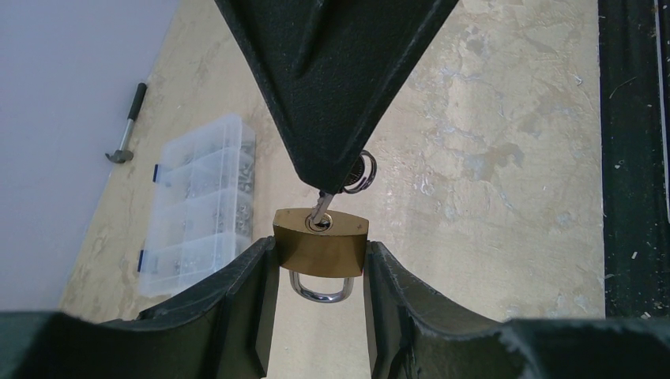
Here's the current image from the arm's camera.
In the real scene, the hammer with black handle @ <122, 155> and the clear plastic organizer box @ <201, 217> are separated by 31 centimetres, point to point.
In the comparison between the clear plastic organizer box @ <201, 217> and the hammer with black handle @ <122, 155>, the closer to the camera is the clear plastic organizer box.
